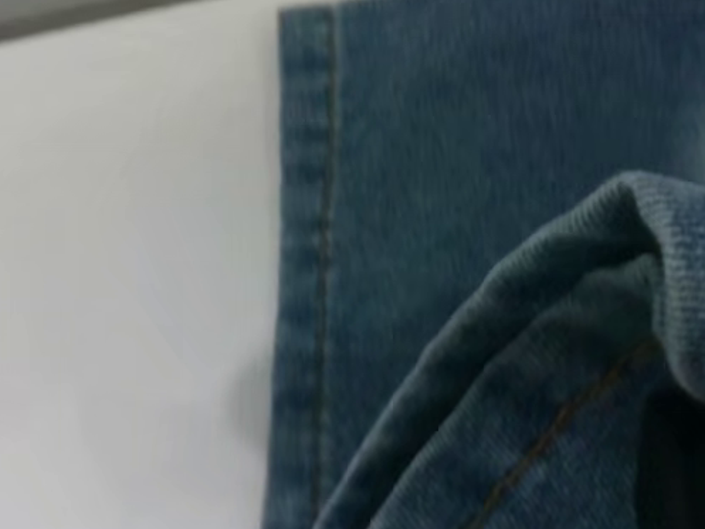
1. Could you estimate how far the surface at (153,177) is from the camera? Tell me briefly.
I'd estimate 251 millimetres.
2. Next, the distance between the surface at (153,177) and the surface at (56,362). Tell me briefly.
About 57 millimetres.
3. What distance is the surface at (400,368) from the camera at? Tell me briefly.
That's 227 millimetres.
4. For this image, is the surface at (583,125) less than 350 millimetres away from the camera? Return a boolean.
True
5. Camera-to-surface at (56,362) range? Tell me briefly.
That's 239 millimetres.
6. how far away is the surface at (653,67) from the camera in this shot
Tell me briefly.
245 millimetres or so.
